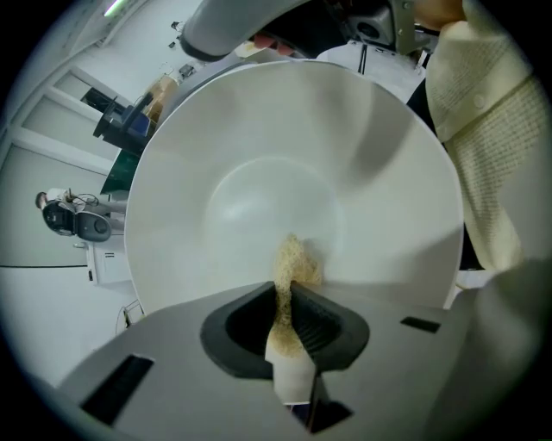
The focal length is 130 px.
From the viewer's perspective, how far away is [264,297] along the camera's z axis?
73 millimetres
